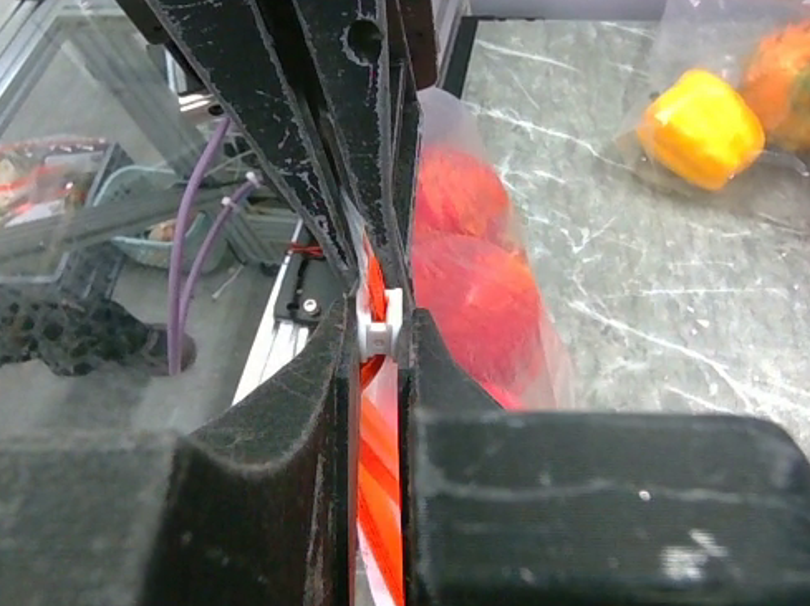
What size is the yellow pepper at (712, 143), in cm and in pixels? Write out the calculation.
True size ≈ 7.9 cm
Opposite edges: (663, 94), (740, 171)
Size in the image = √((740 − 663)² + (171 − 94)²) = 109 px
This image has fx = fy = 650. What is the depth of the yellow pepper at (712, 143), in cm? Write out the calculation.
Depth = focal length × true size ÷ size in the image = 650 × 7.9 ÷ 109 = 47.1 cm
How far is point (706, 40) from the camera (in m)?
0.581
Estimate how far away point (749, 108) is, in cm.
47.3
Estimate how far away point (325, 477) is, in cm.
6.7
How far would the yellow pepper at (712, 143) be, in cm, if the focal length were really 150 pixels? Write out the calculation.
Depth = focal length × true size ÷ size in the image = 150 × 7.9 ÷ 109 = 10.9 cm
